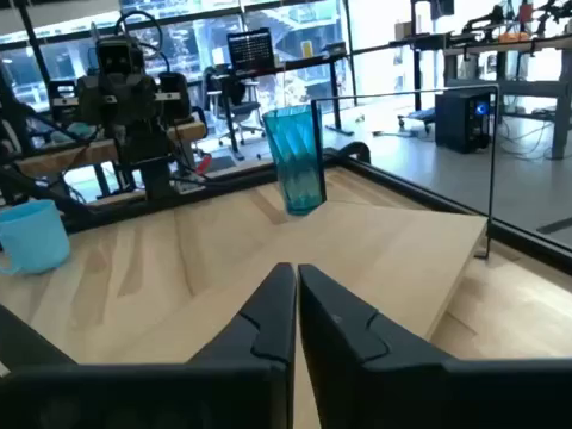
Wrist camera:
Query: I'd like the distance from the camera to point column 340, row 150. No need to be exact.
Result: Roughly 82 centimetres.
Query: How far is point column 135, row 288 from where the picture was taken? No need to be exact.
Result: Point column 135, row 288 sits about 47 centimetres away.
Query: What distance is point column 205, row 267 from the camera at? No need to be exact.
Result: The camera is 50 centimetres from point column 205, row 267.
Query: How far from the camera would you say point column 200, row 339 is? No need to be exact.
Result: 30 centimetres from the camera.
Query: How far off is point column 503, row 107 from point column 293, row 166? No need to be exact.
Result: They're about 382 centimetres apart.
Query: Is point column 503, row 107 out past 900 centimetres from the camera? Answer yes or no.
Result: no
